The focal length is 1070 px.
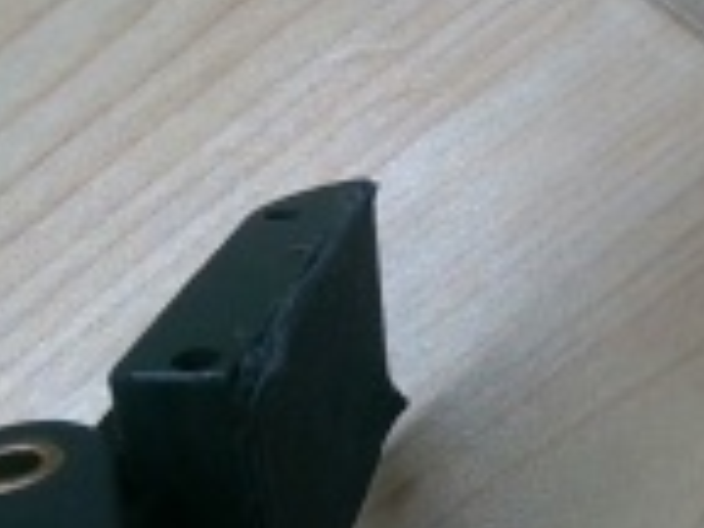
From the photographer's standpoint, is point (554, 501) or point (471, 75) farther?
point (471, 75)

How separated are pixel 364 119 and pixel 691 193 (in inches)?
1.61

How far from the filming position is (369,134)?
0.133 metres

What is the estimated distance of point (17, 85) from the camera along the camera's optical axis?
0.471 feet

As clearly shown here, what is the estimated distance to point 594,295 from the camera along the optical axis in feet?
0.383

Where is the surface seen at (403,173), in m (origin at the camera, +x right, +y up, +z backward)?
(0.006, 0.011, -0.129)

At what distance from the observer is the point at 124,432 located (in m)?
0.076

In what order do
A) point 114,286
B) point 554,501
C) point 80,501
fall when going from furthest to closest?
1. point 114,286
2. point 554,501
3. point 80,501

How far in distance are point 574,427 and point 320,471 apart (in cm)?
3.5

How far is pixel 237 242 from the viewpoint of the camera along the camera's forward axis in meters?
0.093

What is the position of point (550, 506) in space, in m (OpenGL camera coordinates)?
(0.020, -0.025, -0.105)

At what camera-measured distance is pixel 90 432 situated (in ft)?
0.256

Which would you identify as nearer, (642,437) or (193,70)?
(642,437)

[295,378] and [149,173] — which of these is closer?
[295,378]

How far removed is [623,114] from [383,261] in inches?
1.38

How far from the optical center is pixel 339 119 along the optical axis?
13.4 cm

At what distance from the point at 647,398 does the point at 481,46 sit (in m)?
0.053

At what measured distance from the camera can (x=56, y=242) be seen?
0.131m

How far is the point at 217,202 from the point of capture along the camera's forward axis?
0.130 m

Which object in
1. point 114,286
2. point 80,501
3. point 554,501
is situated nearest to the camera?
point 80,501

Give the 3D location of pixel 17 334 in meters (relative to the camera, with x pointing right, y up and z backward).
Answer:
(-0.034, -0.008, -0.125)

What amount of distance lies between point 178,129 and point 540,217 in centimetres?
4.5
